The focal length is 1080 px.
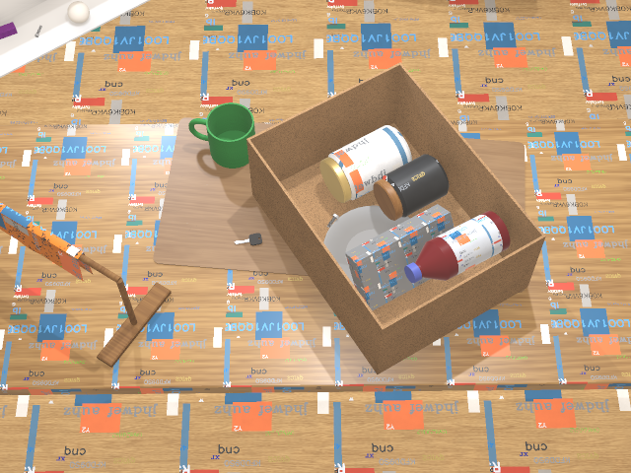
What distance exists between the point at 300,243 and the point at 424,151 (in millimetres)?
307

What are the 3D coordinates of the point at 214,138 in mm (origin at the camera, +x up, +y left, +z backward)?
(169, 174, -1868)

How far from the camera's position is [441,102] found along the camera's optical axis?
3.18 metres

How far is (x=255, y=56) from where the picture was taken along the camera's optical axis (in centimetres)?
327.1

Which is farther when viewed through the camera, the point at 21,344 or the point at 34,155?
the point at 34,155

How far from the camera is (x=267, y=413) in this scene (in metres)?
2.70

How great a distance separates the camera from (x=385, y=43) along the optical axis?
10.805ft

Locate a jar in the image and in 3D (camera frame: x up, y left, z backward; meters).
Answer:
[364, 163], at (0.124, -0.082, -1.830)

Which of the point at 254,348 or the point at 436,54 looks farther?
the point at 436,54

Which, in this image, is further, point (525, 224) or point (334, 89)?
point (334, 89)

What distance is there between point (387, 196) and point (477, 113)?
1441mm

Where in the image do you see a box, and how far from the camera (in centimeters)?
(393,255), 171.8 centimeters

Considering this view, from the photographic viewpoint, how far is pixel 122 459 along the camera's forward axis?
264.7 cm

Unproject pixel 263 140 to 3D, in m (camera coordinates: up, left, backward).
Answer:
(0.158, 0.085, -1.781)

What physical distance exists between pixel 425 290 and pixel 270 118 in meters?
1.45

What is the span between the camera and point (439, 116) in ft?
5.88

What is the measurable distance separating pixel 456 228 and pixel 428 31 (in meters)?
1.71

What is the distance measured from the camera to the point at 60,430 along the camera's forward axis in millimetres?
2685

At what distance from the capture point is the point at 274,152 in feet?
6.00
